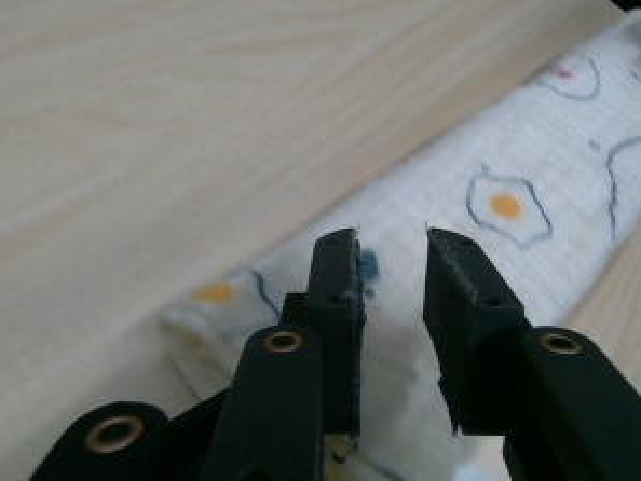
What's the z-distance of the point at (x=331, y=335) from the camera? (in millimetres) 76 millimetres
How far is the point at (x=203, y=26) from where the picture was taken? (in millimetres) 191 millimetres
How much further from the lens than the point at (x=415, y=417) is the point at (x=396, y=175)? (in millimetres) 59 millimetres
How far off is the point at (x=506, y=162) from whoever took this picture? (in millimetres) 166 millimetres
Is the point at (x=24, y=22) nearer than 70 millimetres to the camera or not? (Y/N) N
